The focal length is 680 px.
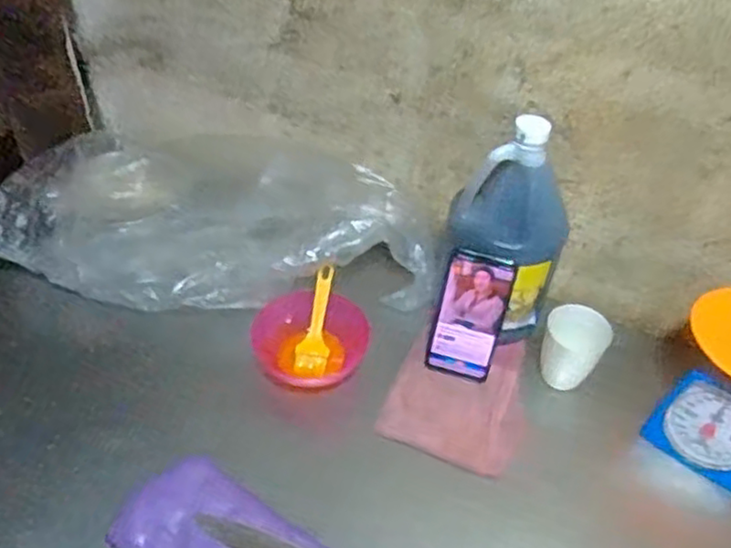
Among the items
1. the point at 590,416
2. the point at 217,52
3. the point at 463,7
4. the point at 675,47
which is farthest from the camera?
the point at 217,52

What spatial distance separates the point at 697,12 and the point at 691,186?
0.679 feet

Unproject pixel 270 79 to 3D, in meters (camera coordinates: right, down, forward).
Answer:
(-0.133, -0.275, 0.976)

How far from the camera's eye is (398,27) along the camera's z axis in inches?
32.79

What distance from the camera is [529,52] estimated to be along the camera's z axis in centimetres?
77.7

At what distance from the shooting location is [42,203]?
2.888 feet

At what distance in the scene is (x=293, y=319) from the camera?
86.6cm

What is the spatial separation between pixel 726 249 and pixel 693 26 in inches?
11.32

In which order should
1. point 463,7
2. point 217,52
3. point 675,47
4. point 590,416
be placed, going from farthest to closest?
point 217,52
point 590,416
point 463,7
point 675,47

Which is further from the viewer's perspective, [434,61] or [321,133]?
[321,133]

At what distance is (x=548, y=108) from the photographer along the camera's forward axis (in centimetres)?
80.9

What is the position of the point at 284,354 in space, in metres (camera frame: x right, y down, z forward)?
(-0.100, 0.100, 0.851)

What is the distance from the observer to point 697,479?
79.0 centimetres

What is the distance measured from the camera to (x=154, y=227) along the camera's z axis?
0.971 metres

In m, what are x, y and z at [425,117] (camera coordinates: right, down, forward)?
(0.079, -0.207, 0.901)

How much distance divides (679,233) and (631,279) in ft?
0.314

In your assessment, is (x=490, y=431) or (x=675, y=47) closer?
(x=675, y=47)

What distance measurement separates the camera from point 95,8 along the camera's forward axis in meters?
1.031

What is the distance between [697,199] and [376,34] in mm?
441

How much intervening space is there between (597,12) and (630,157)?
0.181 metres

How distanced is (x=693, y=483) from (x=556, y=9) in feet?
1.871

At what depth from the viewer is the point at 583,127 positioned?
809 millimetres

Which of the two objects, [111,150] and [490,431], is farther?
[111,150]
